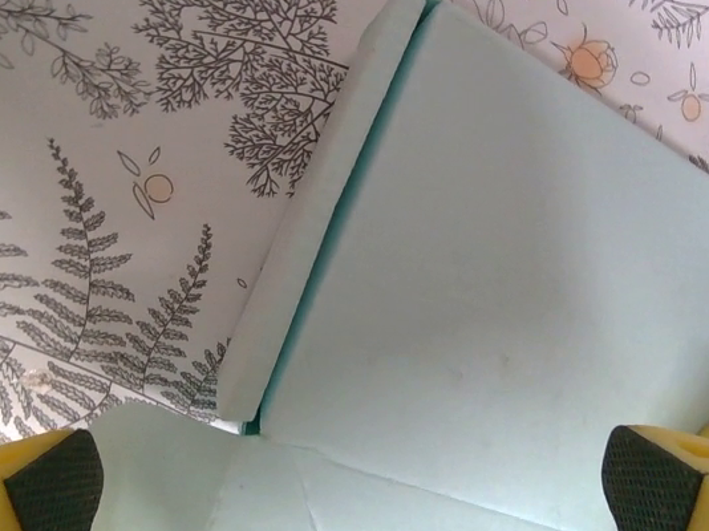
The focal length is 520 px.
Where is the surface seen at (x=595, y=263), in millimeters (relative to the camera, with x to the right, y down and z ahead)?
(68, -1, 149)

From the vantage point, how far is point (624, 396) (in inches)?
6.22

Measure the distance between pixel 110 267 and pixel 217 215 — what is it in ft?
0.100

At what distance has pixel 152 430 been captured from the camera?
0.137 metres

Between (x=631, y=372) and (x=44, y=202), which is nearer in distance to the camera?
(x=44, y=202)

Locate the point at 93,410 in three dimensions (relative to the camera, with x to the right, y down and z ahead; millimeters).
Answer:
(-69, 38, 134)

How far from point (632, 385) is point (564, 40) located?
0.372 ft

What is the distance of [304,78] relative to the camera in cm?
14.6

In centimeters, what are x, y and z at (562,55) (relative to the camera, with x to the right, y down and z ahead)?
(6.9, -7.0, 17.3)

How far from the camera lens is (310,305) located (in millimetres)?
121

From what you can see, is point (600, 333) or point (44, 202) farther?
point (600, 333)

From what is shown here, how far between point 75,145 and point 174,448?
0.083m

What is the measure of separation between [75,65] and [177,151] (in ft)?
0.105

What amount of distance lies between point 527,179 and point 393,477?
8.7 cm

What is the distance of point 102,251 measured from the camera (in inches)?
5.20

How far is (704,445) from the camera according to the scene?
0.081 m

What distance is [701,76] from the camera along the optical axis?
193mm

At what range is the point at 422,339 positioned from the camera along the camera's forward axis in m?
0.132

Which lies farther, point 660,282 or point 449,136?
point 660,282

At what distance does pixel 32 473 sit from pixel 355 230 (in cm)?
7.8

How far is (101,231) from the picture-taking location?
132mm
